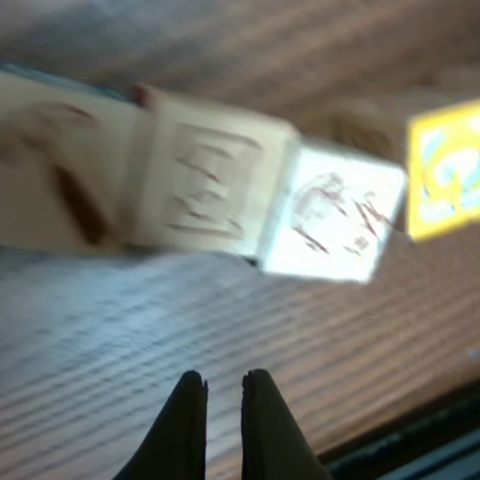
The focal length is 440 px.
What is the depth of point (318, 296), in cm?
14.4
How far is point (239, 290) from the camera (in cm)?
13.4
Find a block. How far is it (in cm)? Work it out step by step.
Position in the image: (342, 194)
Edge pixels: (313, 276), (356, 151)
Span in the image = √((356 - 313)² + (276 - 151)²) = 132 px
Physical span ≈ 3.0 cm
Distance = focal length × physical span / span in the image = 440 × 3.0 / 132 = 10.0 cm
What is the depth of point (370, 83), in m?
0.121
